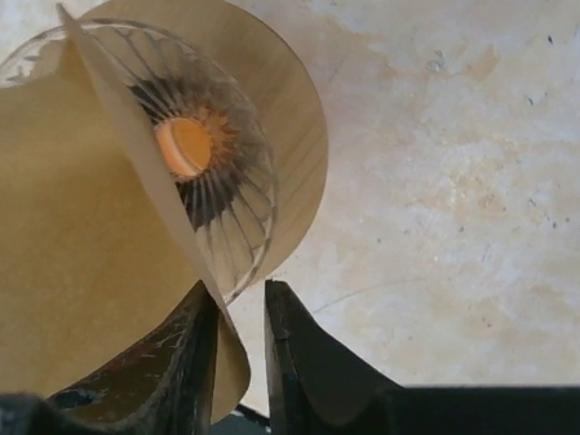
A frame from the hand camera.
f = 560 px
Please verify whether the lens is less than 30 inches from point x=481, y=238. Yes
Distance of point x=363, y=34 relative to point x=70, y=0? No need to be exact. 7 inches
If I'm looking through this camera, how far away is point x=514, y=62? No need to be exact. 13 inches
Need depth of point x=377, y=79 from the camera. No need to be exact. 13 inches
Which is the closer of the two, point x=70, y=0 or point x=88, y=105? Point x=88, y=105
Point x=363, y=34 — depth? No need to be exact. 13 inches
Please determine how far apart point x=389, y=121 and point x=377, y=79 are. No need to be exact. 1 inch
